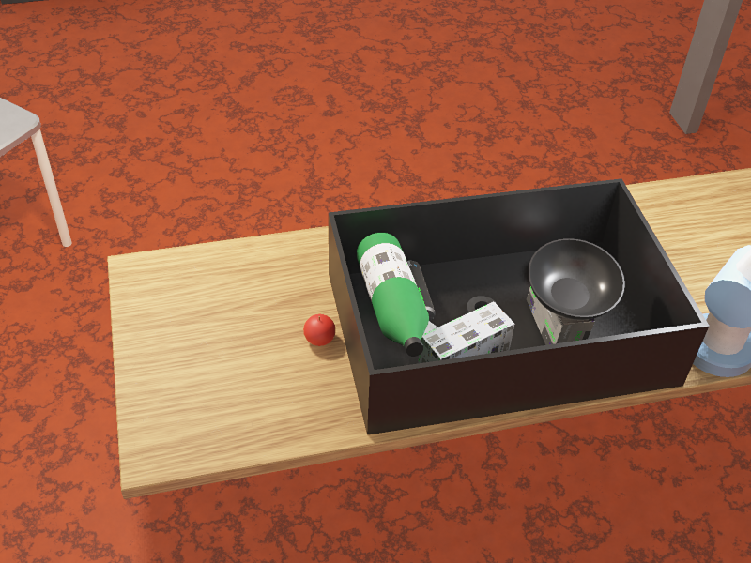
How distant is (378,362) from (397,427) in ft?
0.50

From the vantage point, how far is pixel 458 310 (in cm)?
186.7

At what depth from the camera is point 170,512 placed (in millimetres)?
2255

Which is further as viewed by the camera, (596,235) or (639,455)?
(639,455)

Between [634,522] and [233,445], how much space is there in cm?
111.9

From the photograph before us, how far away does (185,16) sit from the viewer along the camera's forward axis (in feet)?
12.44

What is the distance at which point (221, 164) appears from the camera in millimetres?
3157

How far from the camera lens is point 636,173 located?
10.474ft

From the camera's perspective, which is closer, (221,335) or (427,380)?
(427,380)

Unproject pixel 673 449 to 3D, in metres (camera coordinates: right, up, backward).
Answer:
(0.765, -0.432, -2.422)

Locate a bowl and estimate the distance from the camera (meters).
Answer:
(575, 279), 1.781 meters

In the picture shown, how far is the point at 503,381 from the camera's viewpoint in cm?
162.7

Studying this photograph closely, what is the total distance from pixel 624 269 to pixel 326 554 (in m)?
0.94

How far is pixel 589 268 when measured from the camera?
1.78m

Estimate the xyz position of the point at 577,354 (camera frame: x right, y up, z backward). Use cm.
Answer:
(34.6, -12.4, -161.4)

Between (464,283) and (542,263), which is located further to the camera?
(464,283)

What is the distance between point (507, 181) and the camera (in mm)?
3141

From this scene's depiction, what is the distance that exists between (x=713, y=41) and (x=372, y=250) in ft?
6.11
